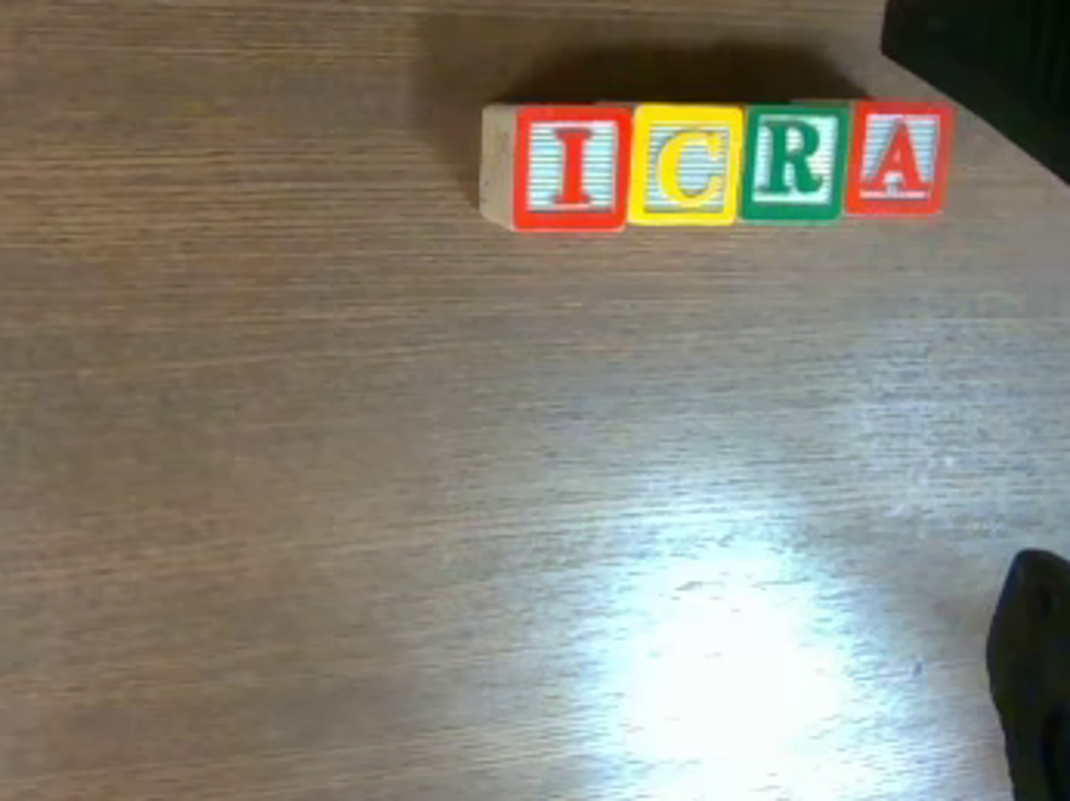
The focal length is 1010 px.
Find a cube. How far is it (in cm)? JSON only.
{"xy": [552, 146], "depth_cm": 24.4}
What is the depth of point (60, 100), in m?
0.245
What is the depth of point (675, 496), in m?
0.304
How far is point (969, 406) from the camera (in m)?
0.322
